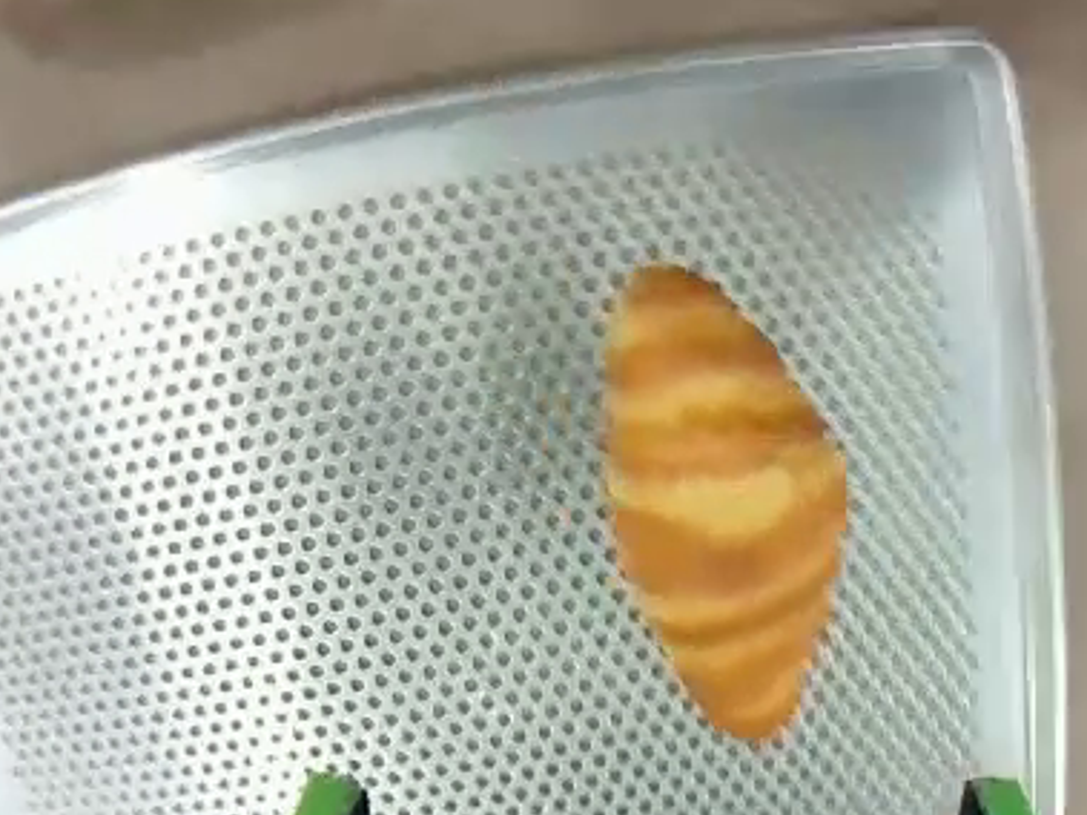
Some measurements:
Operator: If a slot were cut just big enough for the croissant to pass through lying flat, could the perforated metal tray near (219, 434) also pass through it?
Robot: no
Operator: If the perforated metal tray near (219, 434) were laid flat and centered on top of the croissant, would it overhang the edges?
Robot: yes
